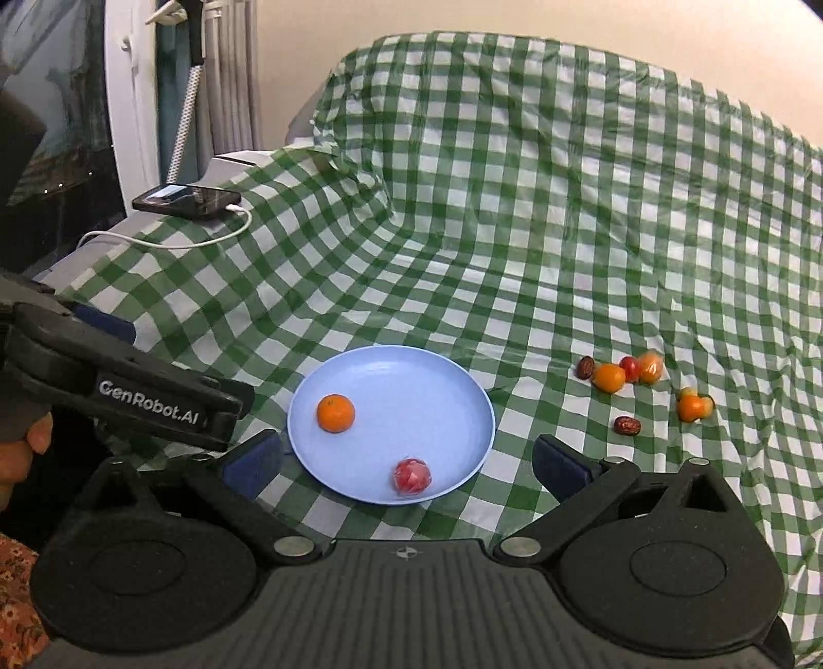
Query: Is a rightward sweep from the image centre the one that risks meeting the black phone? Format: JSON
Result: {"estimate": "no"}
Query: When the black phone is dragged toward the photo's centre, which side of it leads, right or left? Format: JSON
Result: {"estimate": "right"}
Query: To switch this shot from landscape to portrait, suppose you rotate it a quarter turn to the right, clockwise. Would the red wrapped fruit at (411,476) then sit above or below the dark date? Format: JSON
Result: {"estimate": "above"}
Query: Would a robot be mistaken if it reported that the red wrapped fruit at (411,476) appears right of the dark date in the camera image? Format: JSON
Result: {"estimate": "yes"}
